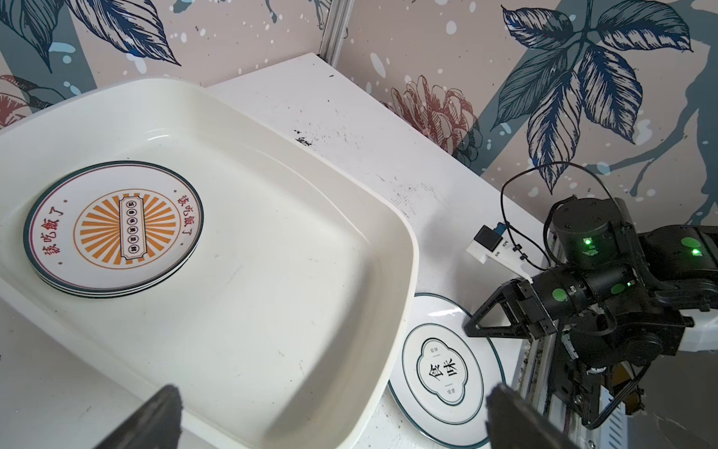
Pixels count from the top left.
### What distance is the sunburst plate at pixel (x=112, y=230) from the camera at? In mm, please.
354 millimetres.

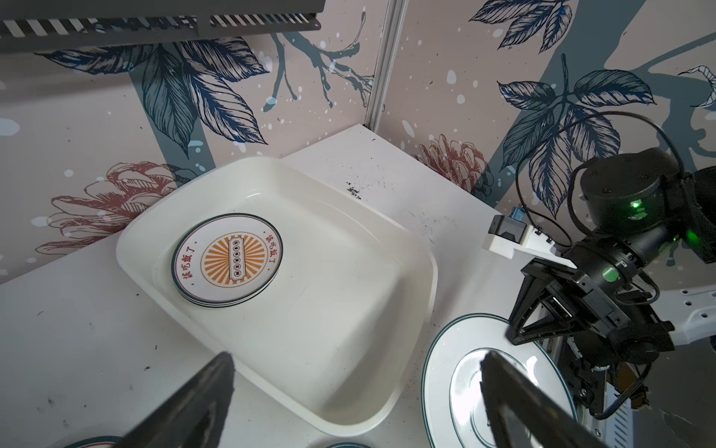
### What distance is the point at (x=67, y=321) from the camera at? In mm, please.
370 millimetres.

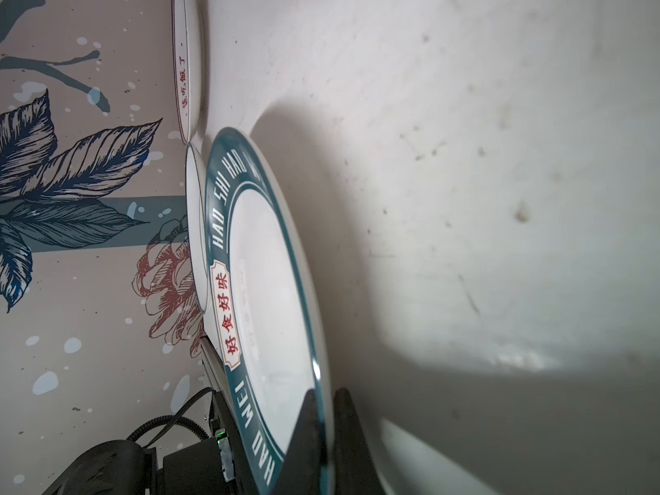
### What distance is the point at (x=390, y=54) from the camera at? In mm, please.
64 millimetres.

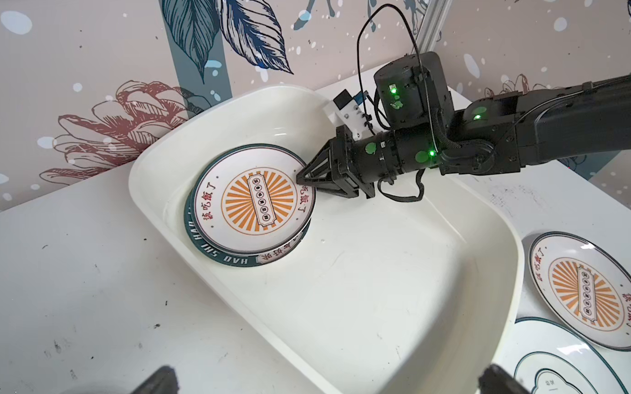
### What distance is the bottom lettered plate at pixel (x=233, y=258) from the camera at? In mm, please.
404 millimetres.

